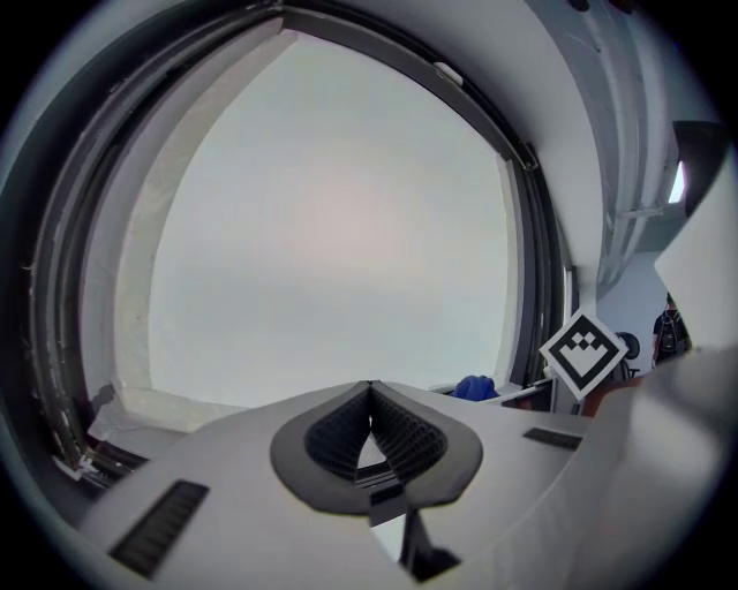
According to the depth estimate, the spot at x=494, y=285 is thirty-five centimetres from the camera.
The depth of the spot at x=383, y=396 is nine centimetres.
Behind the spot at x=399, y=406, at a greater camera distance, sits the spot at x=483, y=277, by twenty-six centimetres.
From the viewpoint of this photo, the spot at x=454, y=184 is thirty-one centimetres away.
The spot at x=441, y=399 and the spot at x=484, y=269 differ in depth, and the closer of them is the spot at x=441, y=399.
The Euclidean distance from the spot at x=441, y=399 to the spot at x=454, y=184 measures thirty-nine centimetres.
